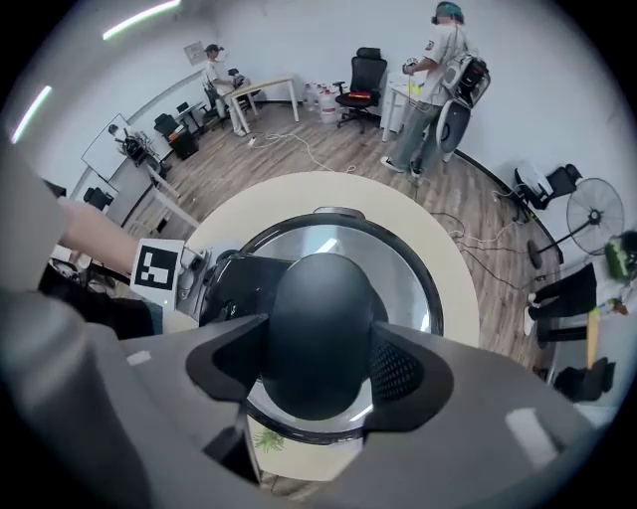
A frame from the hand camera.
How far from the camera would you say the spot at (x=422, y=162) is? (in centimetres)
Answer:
129.3 cm.
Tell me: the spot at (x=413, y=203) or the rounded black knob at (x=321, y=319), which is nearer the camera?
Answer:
The rounded black knob at (x=321, y=319).
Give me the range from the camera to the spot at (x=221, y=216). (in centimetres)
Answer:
48.2 cm.
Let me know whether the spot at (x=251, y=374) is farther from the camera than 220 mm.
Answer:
No.
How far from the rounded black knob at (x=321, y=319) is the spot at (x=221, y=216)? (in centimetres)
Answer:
54.8 cm.
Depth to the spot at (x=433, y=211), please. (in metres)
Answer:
1.246 m.
